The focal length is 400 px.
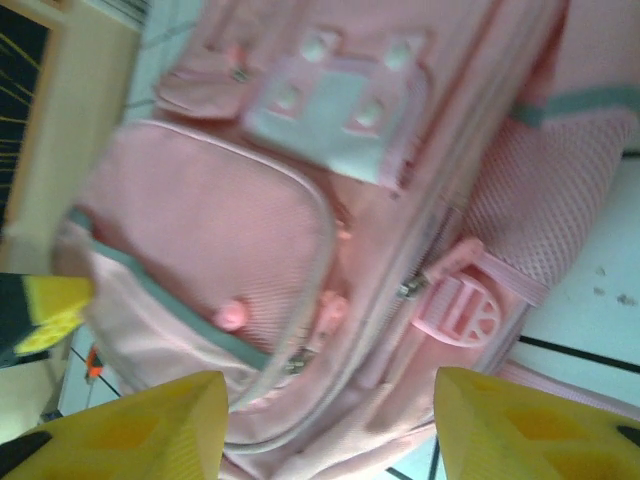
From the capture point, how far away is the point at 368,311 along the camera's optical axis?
0.630 ft

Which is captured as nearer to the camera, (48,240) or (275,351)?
(275,351)

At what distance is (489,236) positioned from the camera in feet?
0.63

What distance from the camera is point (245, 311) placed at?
20.1 cm

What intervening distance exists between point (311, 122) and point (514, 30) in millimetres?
109

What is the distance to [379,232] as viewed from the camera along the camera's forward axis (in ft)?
0.64

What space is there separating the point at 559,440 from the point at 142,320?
0.752 ft

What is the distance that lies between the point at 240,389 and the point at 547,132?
0.19m

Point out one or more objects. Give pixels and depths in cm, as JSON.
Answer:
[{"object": "pink buckle", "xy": [455, 305], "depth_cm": 18.6}]

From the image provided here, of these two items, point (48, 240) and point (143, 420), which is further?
point (48, 240)

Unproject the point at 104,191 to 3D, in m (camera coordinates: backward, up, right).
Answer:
(-0.292, 0.039, -0.160)

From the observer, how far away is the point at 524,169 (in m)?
0.19

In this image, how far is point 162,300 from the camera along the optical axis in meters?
0.23

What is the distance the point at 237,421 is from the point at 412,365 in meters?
0.10

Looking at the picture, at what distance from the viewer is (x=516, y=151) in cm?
19.1

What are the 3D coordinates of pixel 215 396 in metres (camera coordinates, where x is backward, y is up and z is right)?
(-0.086, -0.033, -0.023)

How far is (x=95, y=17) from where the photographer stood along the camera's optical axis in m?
0.66

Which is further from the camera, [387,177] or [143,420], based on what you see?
[387,177]
